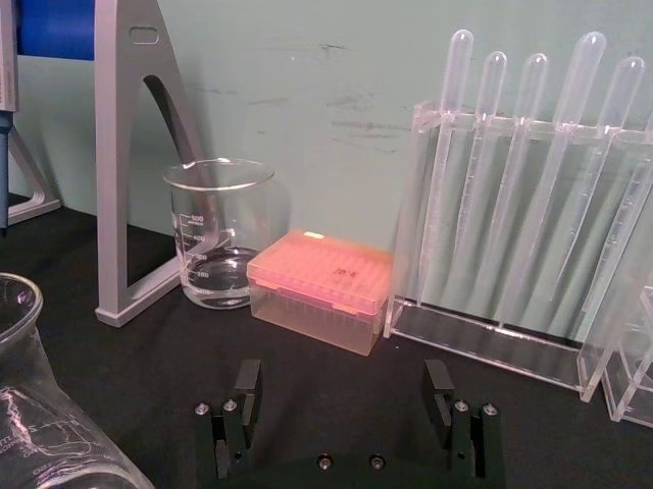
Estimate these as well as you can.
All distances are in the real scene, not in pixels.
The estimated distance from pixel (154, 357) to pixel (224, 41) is 0.282 m.
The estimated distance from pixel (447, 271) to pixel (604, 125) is 0.162 m.
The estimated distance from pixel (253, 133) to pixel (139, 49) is 0.123 m.
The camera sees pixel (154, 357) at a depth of 0.307 m.
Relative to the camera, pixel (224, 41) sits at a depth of 0.365 m.
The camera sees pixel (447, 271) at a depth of 0.366 m.
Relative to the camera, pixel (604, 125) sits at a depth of 0.267 m.
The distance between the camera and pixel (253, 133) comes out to 0.393 m.
